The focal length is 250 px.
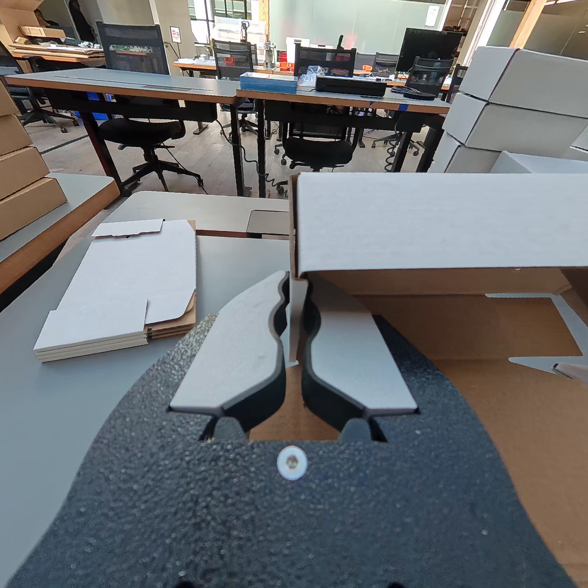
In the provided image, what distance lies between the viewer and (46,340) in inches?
9.94

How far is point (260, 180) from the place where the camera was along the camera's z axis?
6.356ft

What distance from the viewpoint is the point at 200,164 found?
2.71m

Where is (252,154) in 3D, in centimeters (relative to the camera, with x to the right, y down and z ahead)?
(-53.0, -176.8, 312.6)

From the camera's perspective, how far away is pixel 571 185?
91 mm

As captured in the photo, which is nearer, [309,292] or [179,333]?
[309,292]

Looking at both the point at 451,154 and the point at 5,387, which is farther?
the point at 451,154

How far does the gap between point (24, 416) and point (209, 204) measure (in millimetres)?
449

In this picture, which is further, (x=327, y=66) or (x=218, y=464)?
(x=327, y=66)

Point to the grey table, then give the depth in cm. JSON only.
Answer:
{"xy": [63, 413], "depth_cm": 22.7}

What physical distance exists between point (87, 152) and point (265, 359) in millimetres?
3901

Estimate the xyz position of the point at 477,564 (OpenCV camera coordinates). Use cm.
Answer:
(2.8, 4.1, 3.8)

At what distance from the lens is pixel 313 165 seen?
1.89 m

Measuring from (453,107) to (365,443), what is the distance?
577mm

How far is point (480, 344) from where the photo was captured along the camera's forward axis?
0.17m

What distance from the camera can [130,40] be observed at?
1801 mm

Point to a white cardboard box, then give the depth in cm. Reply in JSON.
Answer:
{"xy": [429, 222], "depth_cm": 8.5}

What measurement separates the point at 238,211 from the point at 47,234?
0.32m

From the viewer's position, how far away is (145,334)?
10.73 inches

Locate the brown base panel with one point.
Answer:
(480, 411)
